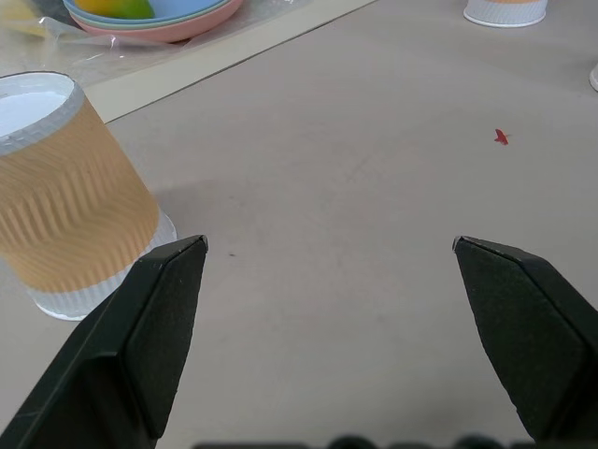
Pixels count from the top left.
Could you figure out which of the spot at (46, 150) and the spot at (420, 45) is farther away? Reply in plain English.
The spot at (420, 45), it's more distant.
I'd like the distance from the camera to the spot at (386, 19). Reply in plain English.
Around 38.3 cm.
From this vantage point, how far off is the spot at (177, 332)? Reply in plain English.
Roughly 7.8 cm from the viewpoint.
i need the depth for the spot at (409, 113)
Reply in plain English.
26.1 cm, roughly.
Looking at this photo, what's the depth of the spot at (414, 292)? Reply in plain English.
It's roughly 16.3 cm from the lens.
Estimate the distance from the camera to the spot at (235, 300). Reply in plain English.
About 17.0 cm.
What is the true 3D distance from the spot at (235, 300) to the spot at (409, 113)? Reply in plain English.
Around 18.1 cm, point to point.
